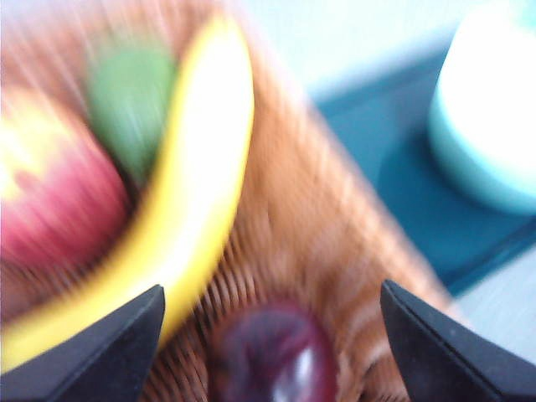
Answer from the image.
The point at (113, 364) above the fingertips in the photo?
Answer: No
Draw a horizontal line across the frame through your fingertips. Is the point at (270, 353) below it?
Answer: Yes
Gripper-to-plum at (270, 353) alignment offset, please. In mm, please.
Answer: Left: 2 millimeters, down: 36 millimeters
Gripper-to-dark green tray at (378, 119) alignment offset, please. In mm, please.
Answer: Right: 74 millimeters, up: 30 millimeters
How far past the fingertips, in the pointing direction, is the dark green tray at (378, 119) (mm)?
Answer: 173 millimeters
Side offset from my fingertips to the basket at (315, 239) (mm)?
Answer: Right: 21 millimeters
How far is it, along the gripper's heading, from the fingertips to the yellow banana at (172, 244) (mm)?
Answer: 54 millimeters
